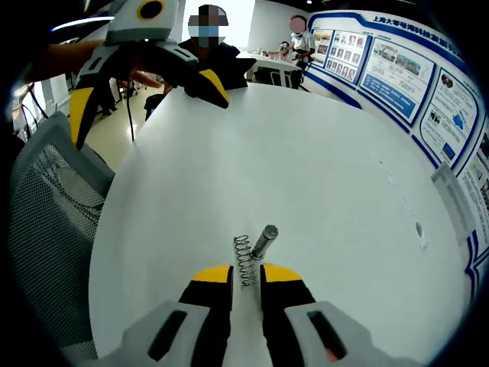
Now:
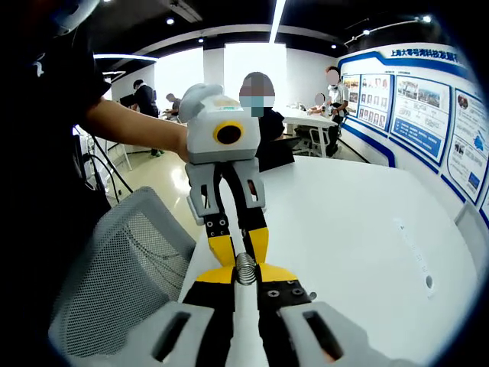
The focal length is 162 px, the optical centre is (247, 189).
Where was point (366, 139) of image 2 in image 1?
[331, 88]
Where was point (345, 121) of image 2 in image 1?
[309, 69]
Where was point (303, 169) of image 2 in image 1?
[259, 95]
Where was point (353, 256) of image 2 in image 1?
[326, 182]
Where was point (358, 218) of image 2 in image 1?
[327, 141]
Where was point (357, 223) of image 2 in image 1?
[326, 146]
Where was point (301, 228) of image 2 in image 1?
[251, 145]
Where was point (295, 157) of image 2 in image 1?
[248, 83]
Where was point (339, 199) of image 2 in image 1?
[301, 120]
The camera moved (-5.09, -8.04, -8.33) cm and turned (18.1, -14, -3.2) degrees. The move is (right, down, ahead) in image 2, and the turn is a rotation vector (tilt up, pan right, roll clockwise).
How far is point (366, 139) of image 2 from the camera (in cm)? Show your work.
In image 1: (331, 88)
Lens distortion: too large to triangulate
Estimated depth ≈ 249.0 cm
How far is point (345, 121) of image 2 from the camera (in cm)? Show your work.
In image 1: (309, 69)
Lens distortion: too large to triangulate
Estimated depth ≈ 322.5 cm
